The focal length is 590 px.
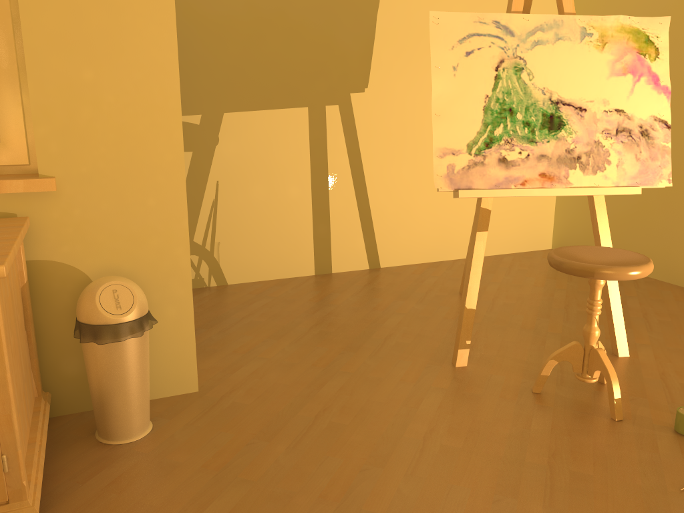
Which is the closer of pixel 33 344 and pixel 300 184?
pixel 33 344

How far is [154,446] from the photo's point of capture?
6.24ft

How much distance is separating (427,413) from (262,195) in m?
1.97

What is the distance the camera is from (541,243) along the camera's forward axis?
4623 mm

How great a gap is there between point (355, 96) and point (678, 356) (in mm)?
2318

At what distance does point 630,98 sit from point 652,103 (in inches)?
4.0

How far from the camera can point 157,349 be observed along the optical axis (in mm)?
2179

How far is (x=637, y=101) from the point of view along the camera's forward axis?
250 centimetres

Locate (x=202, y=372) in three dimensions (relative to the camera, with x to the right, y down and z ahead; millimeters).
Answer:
(-575, 478, 2445)

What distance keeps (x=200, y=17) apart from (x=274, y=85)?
550 millimetres

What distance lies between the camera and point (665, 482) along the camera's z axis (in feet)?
5.64

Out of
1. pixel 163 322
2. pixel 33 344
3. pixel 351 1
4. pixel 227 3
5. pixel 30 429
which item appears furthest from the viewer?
pixel 351 1

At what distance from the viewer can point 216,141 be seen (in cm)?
347

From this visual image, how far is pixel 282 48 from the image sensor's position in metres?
3.51

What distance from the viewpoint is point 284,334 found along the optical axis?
2.86m

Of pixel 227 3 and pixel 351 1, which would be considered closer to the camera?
pixel 227 3

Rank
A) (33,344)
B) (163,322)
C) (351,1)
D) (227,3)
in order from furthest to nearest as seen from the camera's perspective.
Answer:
(351,1)
(227,3)
(163,322)
(33,344)

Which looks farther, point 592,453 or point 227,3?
point 227,3

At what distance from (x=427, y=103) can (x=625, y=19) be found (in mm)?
1603

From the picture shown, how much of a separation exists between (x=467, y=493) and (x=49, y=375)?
56.7 inches

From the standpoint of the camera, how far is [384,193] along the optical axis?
13.1ft

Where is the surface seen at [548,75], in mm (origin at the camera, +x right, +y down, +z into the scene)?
(852, -747, 2448)

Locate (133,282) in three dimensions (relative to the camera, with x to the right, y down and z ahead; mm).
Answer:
(-669, 85, 1898)
